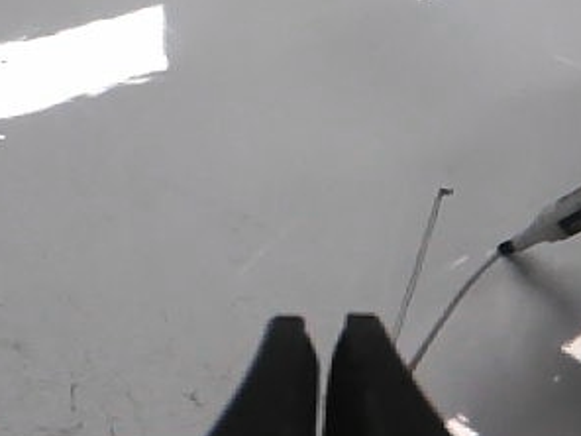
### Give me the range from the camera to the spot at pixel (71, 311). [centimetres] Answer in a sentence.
The spot at pixel (71, 311) sits 30.2 cm from the camera.

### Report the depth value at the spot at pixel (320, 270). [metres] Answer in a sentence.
From the viewpoint of this photo, the spot at pixel (320, 270) is 0.348 m away.

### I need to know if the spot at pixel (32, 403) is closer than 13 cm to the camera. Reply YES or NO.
NO

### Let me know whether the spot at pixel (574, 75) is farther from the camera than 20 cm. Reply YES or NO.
YES

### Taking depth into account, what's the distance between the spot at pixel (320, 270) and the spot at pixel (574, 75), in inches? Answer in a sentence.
The spot at pixel (574, 75) lies at a distance from the spot at pixel (320, 270) of about 7.2 in.

